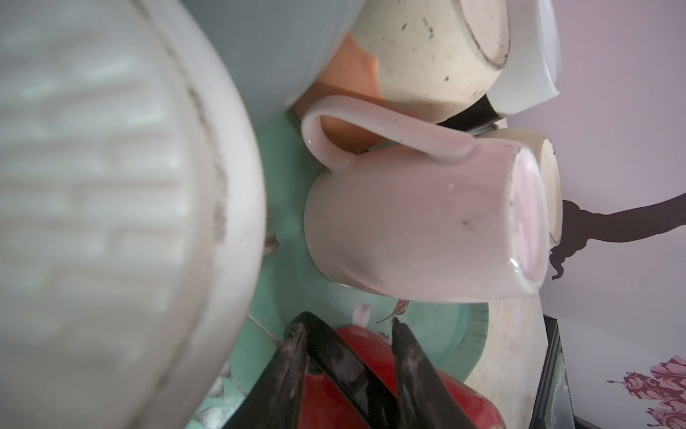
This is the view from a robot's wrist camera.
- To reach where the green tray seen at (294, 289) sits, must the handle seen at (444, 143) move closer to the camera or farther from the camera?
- Farther
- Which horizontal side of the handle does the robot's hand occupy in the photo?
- Left
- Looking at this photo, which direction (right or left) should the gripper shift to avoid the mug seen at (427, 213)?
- Left
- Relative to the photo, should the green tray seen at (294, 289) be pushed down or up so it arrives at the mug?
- Up
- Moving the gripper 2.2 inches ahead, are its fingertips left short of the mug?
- No
